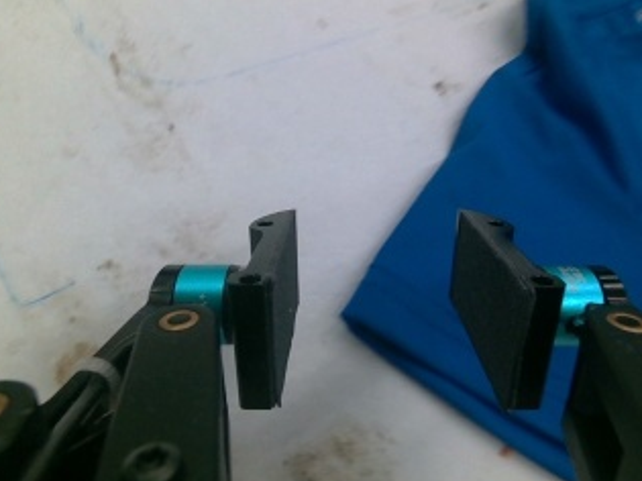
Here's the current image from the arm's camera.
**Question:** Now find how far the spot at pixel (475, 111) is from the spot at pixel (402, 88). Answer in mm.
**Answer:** 32 mm

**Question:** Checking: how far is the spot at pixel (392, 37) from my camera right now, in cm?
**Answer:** 20.1 cm

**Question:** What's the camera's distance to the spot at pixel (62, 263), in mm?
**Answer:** 124 mm

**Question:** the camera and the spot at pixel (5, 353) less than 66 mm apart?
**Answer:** no

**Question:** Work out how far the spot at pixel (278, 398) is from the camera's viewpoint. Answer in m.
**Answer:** 0.085 m

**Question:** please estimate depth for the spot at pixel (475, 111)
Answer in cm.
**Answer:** 18.0 cm

